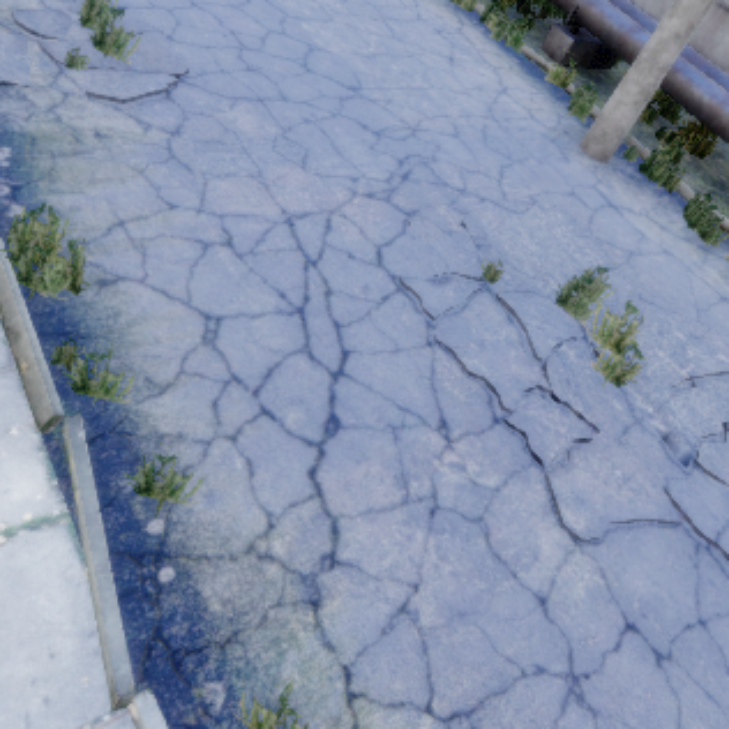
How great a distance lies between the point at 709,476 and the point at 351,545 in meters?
3.39

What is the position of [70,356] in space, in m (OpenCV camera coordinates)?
(-1.75, -0.09, 4.68)

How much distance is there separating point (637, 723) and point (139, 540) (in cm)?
303

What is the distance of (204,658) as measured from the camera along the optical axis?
4014mm

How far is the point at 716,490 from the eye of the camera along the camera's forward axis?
20.1ft

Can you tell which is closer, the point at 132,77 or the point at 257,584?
the point at 257,584

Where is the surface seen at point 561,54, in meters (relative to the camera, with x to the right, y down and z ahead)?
(3.46, -5.44, 11.95)

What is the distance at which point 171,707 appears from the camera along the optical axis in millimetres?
3838

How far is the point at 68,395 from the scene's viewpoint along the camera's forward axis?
182 inches

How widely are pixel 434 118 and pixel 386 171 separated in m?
1.75

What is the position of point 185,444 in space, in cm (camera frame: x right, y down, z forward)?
(-105, 43, 471)

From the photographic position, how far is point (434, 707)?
4.27 meters

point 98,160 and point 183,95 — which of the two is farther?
point 183,95

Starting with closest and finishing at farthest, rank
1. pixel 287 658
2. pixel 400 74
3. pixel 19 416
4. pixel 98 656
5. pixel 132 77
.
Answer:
pixel 98 656 → pixel 287 658 → pixel 19 416 → pixel 132 77 → pixel 400 74

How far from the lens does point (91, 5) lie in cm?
724

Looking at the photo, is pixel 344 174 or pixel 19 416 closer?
pixel 19 416

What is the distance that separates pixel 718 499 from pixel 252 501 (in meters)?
3.81

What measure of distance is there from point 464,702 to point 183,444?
2.13 m

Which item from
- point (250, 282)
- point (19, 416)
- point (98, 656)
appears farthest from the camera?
point (250, 282)

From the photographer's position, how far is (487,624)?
4680 mm

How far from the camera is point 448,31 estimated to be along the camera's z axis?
11.1 m

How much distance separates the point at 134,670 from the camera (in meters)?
3.88

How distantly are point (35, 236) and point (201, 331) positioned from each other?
1247 mm
